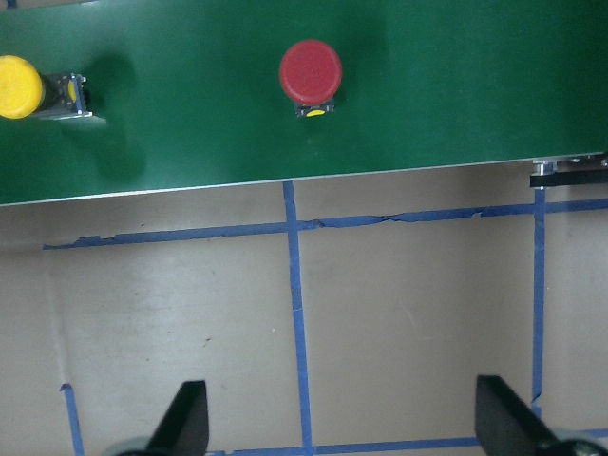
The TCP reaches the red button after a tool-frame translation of 0.9 cm to the left, 15.0 cm up and 15.3 cm forward.
